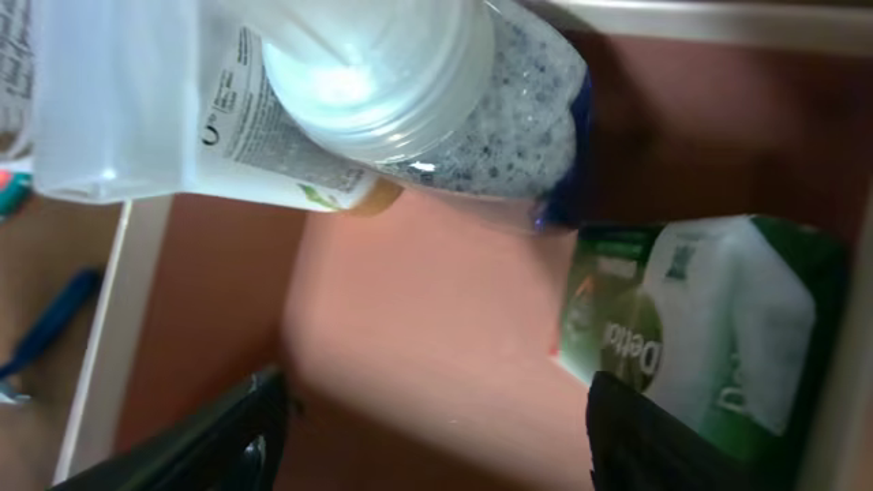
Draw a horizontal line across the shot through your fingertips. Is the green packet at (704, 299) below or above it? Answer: above
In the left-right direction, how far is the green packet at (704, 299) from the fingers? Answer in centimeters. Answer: 5.5 right
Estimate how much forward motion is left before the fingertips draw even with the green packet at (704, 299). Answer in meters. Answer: 0.005
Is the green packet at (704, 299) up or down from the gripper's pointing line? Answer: up
